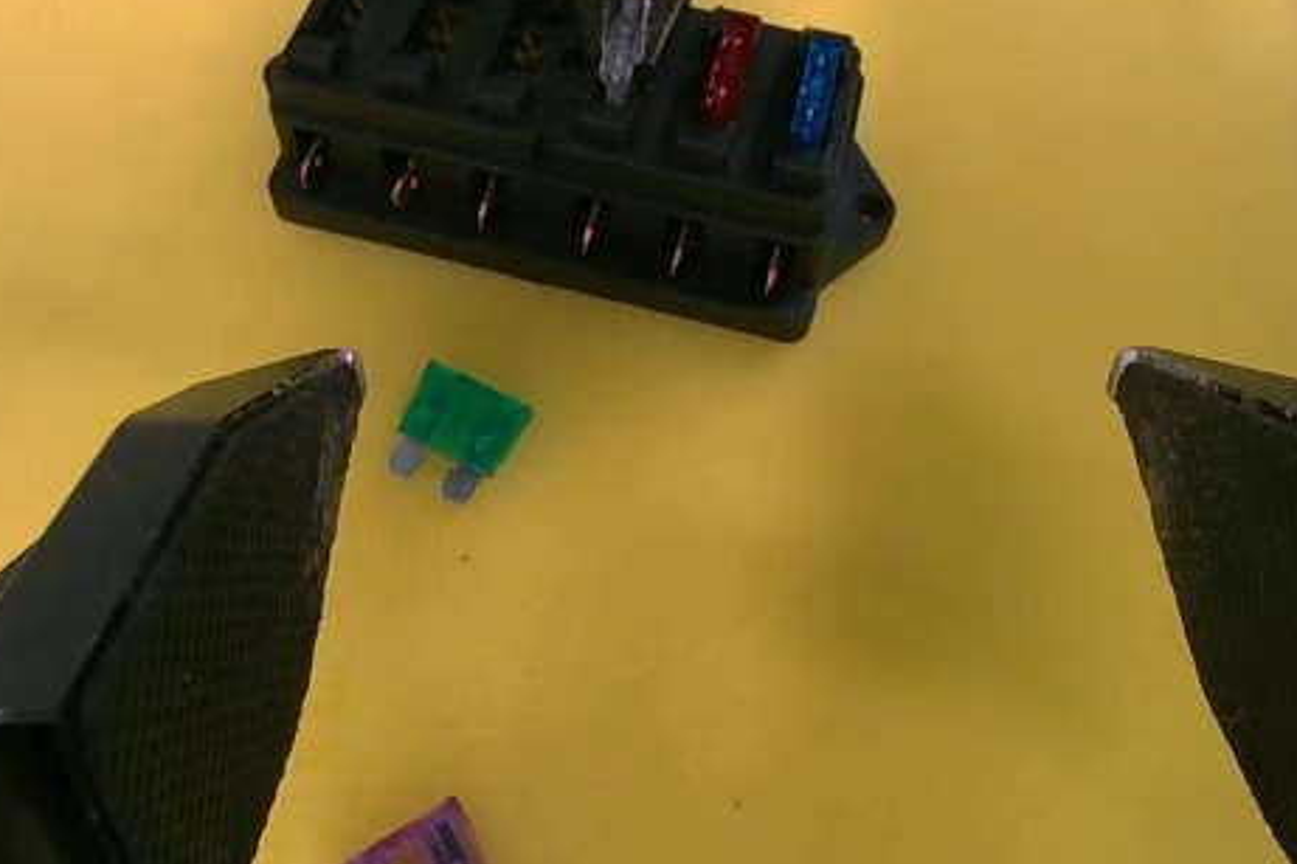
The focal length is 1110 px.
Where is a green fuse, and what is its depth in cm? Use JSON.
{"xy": [459, 420], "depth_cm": 17.0}
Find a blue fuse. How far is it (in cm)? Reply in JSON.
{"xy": [822, 63], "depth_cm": 17.0}
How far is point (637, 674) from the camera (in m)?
0.16
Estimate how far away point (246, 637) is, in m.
0.07
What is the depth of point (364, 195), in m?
0.18
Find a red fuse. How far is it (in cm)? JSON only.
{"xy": [735, 46], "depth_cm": 17.0}
